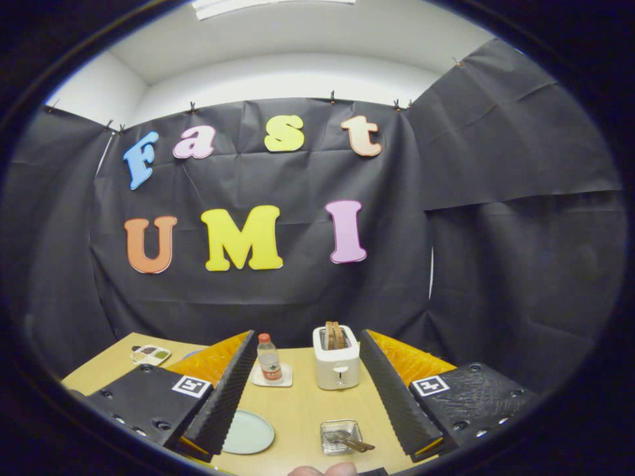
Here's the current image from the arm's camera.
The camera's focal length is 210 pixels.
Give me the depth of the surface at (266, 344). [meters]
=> Somewhere near 0.485 m.
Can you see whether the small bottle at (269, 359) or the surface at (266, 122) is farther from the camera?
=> The surface at (266, 122).
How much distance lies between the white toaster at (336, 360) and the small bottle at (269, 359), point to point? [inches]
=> Somewhere around 7.1 in.
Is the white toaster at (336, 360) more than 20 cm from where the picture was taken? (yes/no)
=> yes
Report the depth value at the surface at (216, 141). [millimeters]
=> I'd estimate 850 mm.
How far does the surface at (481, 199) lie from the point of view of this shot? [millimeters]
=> It's about 545 mm away.
